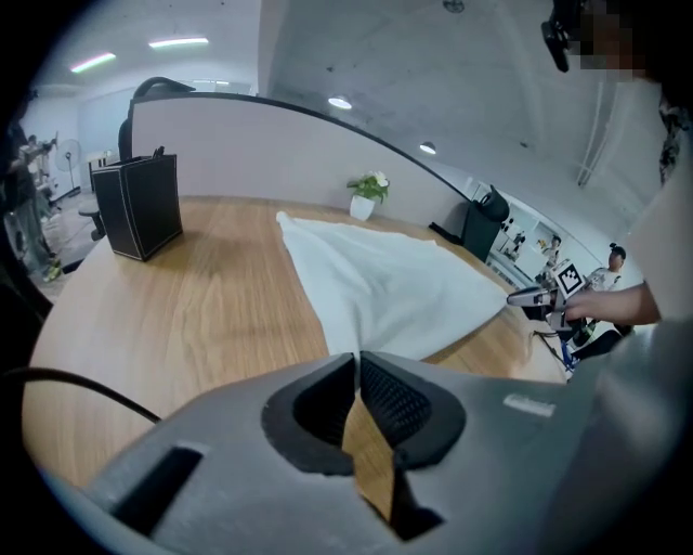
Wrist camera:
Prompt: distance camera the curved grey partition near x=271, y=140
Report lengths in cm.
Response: 30.2 cm

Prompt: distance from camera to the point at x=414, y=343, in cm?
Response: 15.6 cm

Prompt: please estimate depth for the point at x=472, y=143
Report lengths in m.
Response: 3.337 m

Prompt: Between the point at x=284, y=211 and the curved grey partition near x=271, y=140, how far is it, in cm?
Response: 18.5 cm

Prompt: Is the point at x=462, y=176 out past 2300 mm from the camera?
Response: yes

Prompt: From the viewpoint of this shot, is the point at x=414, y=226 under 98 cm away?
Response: yes

